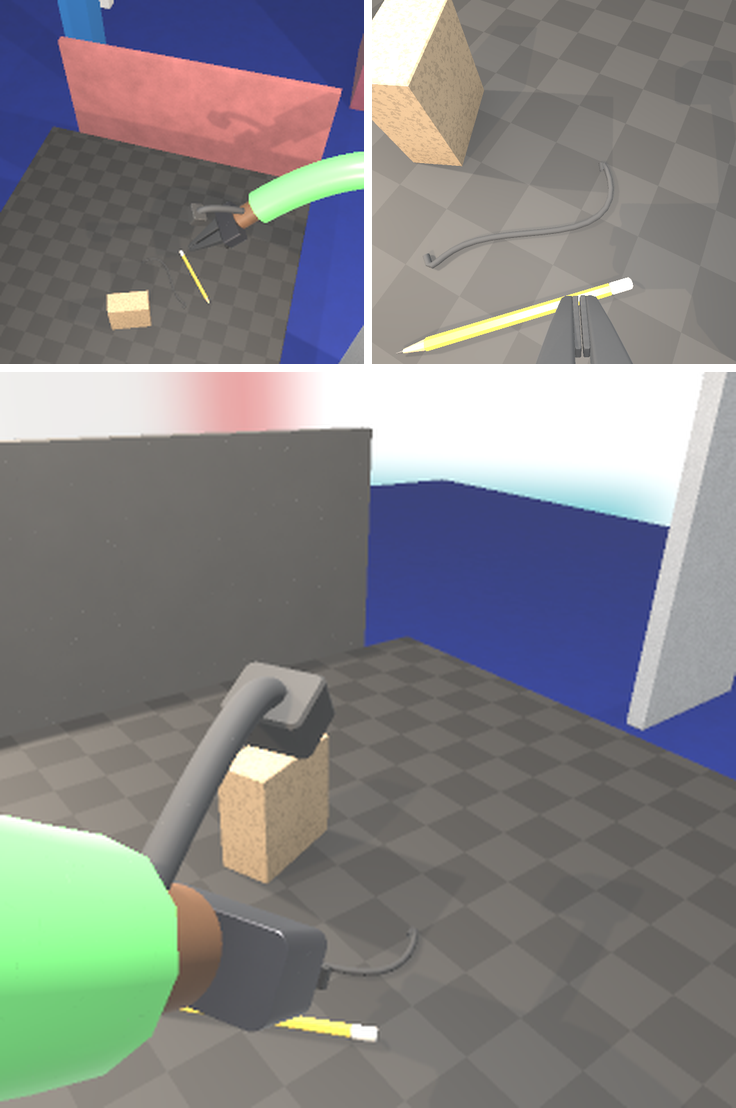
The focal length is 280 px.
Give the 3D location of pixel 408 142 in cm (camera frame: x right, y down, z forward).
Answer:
(-10.3, -2.8, 20.2)

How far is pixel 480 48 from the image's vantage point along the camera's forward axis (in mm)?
289

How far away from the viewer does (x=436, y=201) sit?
0.214 m

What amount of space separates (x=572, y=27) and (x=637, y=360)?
0.306 metres

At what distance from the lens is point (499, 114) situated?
24.9 cm

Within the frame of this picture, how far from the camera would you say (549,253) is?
19.3 cm

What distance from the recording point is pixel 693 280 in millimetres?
181

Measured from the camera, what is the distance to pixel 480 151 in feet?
0.763

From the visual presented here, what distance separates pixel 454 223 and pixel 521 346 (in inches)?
3.72

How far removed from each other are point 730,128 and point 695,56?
9.2 cm

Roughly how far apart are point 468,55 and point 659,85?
171 millimetres

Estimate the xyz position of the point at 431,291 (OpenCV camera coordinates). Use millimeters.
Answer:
(-80, 72, 185)

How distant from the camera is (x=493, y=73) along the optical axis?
272 mm

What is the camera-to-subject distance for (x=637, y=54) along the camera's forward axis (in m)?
0.278

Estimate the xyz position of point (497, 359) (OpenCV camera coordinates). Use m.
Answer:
(-0.034, 0.106, 0.167)

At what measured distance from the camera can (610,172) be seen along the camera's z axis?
215 mm
